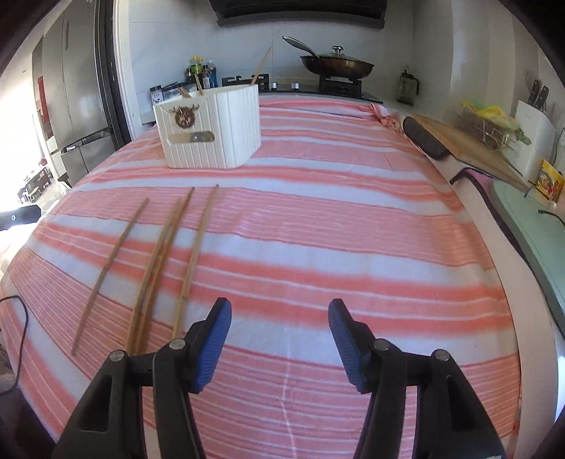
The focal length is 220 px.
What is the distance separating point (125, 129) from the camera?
678mm

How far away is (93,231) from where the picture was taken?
231mm

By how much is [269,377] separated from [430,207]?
27.7cm

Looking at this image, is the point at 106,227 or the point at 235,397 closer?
the point at 235,397

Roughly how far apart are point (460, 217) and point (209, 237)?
0.326 m

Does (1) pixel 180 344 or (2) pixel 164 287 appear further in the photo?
(2) pixel 164 287

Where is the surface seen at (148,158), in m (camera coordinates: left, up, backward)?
(0.284, 0.187, -0.386)

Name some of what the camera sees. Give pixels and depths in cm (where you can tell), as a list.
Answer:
- lidded pan (337, 65): 59.6 cm
- wooden cutting board (470, 145)
- sink (530, 226)
- knife block (535, 134)
- box (212, 131): 27.4 cm

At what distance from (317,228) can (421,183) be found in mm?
203

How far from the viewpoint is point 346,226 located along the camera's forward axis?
8.71 inches

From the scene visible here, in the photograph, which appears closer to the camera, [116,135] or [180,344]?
[180,344]

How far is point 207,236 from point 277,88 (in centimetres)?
75.2

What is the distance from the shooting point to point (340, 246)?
0.663ft

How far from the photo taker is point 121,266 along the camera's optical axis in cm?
18.7

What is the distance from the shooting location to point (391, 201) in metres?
0.252

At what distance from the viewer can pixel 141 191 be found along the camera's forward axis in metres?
0.292

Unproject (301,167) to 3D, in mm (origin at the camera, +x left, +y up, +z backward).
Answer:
(-34, 117, -314)

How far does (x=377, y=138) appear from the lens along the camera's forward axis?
0.424 meters
